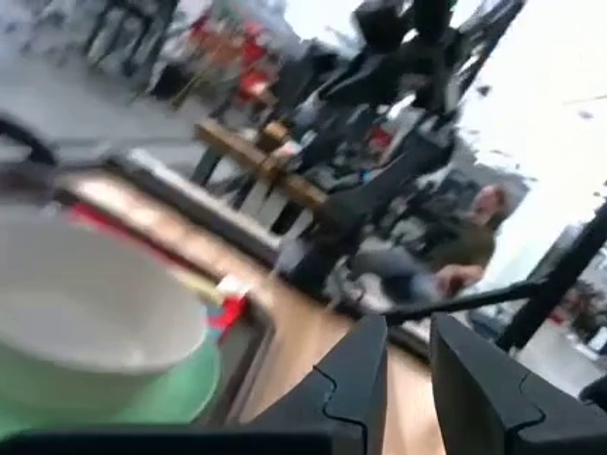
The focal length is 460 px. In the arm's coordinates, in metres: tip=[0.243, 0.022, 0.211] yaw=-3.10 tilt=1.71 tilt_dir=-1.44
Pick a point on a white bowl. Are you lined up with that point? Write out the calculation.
White bowl: pixel (69, 319)
Spot straight below the gripper: below the image
Offset right in the image ~ -0.170 m
Offset up in the image ~ 0.240 m
Image right, in the arm's axes = (cos(yaw), sin(yaw)) = (cos(-3.10), sin(-3.10)) = (-0.999, -0.042)
Image up, in the arm's axes = (-sin(yaw), cos(yaw)) = (0.042, -0.999)
Move = offset right * image right + offset up * image up = -0.170 * (-0.999, -0.042) + 0.240 * (0.042, -0.999) = (0.180, -0.233) m
Target = tip + move = (0.243, 0.022) + (0.180, -0.233) = (0.423, -0.211) m
Length of the move = sqrt(0.180**2 + (-0.233)**2) = 0.294 m
Lined up (within 0.02 m)? 0.294 >= 0.02, so no
